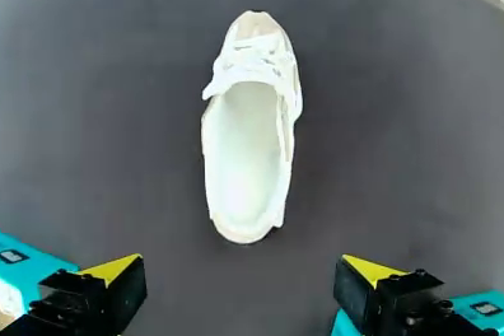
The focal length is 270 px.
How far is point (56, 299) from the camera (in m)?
0.057
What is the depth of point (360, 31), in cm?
36.2
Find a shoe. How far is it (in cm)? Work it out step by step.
Location: (248, 141)
Edges: (201, 125), (292, 129)
Size in pixels = sqrt((292 - 201)^2 + (129 - 125)^2) = 91 px
Physical size: about 8.7 cm
Distance = focal length * physical size / size in pixels = 270 * 8.7 / 91 = 25.8 cm
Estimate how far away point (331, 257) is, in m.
0.337
